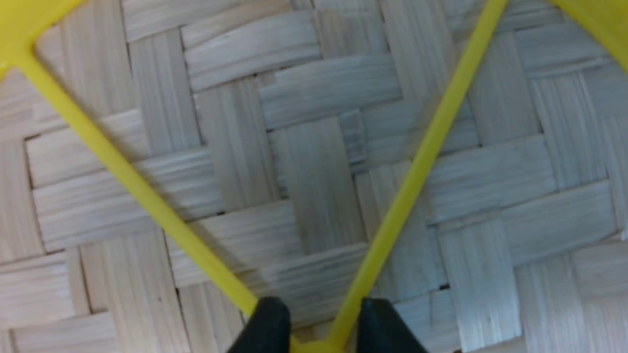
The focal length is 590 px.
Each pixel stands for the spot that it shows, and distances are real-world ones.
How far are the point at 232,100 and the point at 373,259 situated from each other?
4.4cm

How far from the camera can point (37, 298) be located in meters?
0.123

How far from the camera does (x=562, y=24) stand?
0.438 feet

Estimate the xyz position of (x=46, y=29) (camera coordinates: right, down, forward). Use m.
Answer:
(-0.059, -0.032, 0.130)

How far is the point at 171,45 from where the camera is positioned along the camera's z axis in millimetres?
125

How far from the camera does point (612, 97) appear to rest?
5.19 inches

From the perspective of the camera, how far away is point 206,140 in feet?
0.406

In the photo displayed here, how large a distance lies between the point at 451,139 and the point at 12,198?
0.310ft

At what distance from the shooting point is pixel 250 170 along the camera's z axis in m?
0.123

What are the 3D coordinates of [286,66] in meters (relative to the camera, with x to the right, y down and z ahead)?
(-0.006, -0.023, 0.122)

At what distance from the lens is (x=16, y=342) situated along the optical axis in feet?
0.402

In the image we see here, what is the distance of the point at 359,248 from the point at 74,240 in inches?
2.36

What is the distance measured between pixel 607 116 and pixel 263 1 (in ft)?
0.259

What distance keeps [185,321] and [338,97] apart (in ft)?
0.186

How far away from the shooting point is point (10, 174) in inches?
4.94

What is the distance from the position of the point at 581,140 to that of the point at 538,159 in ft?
0.035

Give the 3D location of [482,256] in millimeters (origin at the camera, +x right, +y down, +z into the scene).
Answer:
(36, 17, 125)

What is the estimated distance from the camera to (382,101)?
0.124 meters
